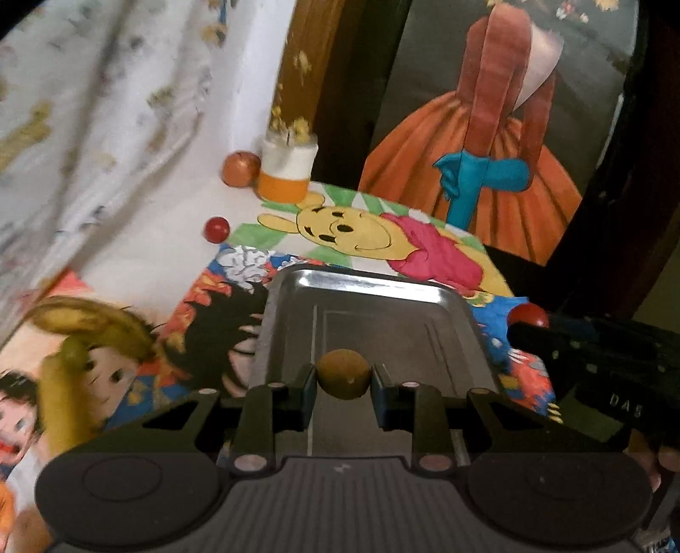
(1) Of the two, the metal tray at (451, 340) and the brown round fruit at (342, 374), which one is farther back?
Solution: the metal tray
(2) How far is the point at (437, 346) from where the picture was taken?
Solution: approximately 29.2 cm
(3) So how far away from us is the point at (396, 65) in this picture?
Solution: approximately 56.8 cm
(4) does the point at (175, 145) sit further than 50 cm away from the lens
Solution: no
